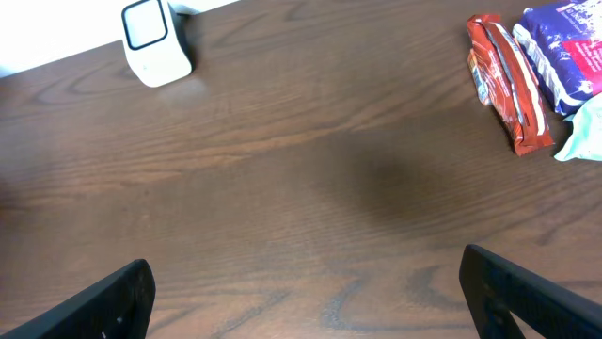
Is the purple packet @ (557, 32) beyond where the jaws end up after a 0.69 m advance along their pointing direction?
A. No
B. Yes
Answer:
A. No
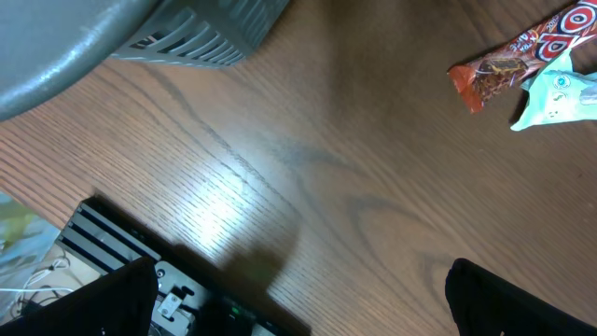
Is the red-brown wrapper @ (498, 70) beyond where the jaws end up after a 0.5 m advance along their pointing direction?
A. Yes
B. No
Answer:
B. No
